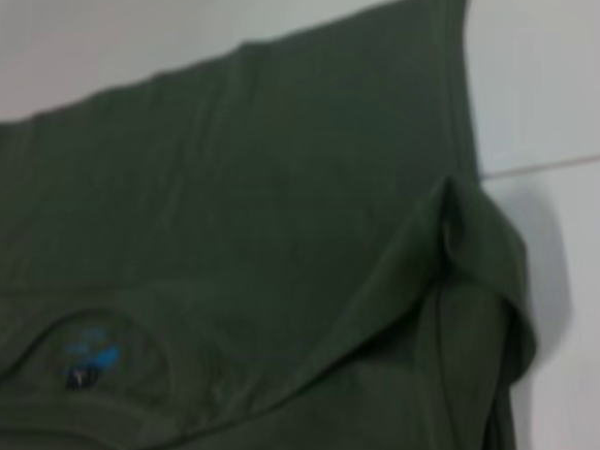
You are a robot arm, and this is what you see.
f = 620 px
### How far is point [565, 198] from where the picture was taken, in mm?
307 mm

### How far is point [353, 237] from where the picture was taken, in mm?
346 mm

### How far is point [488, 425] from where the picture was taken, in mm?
261 mm

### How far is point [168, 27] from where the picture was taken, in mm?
579 mm

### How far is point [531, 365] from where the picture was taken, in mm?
268 mm

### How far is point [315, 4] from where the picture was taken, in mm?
499 mm

